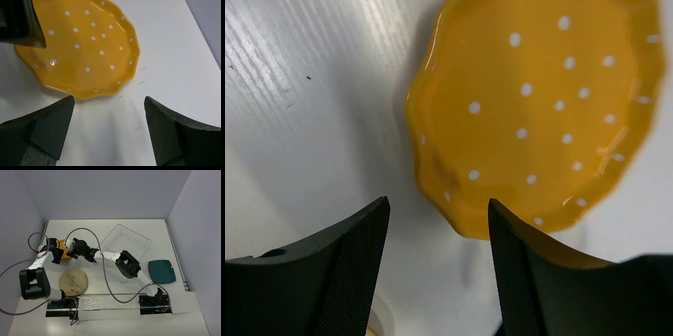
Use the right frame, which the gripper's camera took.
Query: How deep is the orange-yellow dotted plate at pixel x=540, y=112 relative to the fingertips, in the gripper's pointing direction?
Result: Around 7.4 cm.
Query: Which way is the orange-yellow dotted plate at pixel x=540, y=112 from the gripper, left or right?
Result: Right.
